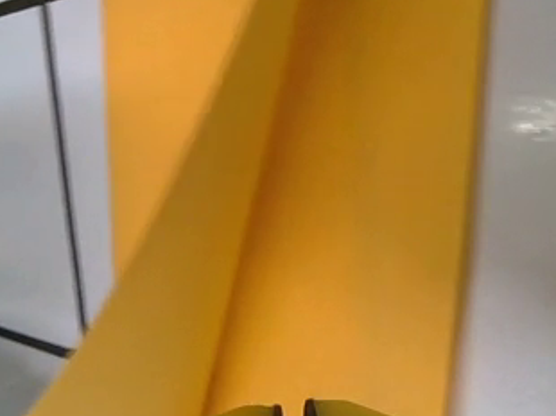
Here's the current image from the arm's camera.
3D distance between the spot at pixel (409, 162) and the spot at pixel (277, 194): 2.9 cm
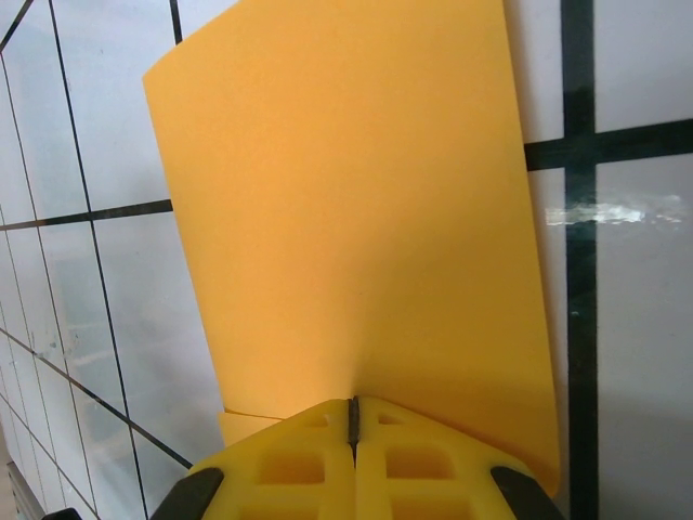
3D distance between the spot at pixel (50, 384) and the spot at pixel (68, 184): 19.3 cm
